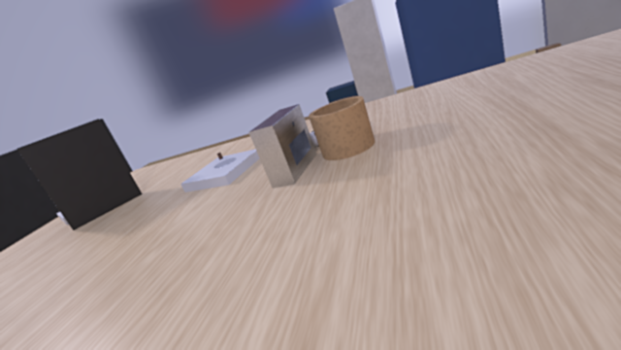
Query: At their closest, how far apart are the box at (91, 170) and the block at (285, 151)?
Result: ~9.7 inches
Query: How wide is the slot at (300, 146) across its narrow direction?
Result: ~0.9 inches
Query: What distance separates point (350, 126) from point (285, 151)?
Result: ~2.6 inches
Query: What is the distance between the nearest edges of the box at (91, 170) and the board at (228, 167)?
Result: ~4.1 inches
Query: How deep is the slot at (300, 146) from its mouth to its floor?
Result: ~0.7 inches
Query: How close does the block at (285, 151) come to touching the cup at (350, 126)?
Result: ~0.4 inches
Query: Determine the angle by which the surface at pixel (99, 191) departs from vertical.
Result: ~0°
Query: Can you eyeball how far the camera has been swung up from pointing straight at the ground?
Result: ~70°
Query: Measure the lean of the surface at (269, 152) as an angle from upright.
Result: ~0°
